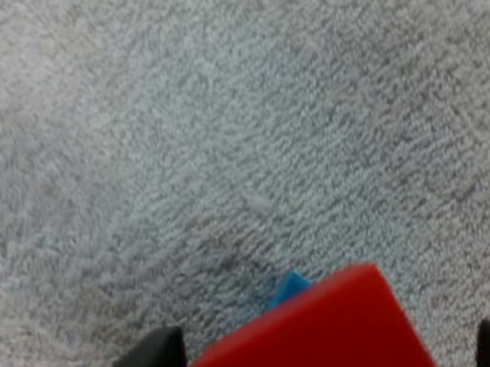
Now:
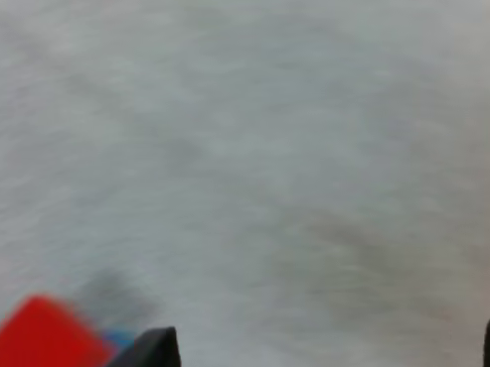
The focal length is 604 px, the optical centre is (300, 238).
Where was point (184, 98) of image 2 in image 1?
out of view
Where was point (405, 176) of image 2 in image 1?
out of view
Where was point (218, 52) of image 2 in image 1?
out of view
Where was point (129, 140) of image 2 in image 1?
out of view
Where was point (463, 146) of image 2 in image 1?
out of view
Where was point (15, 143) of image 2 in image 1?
out of view
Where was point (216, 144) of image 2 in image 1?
out of view
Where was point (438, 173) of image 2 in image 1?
out of view
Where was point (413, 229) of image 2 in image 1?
out of view
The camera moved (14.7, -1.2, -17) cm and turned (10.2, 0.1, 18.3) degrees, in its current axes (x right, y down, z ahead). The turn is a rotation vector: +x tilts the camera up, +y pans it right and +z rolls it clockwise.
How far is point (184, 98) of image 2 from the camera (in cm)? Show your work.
Same point in image 1: out of view, so can't triangulate
Depth by eye ≈ 37.9 cm
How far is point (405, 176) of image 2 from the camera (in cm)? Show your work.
Same point in image 1: out of view, so can't triangulate
Depth by eye ≈ 36.6 cm
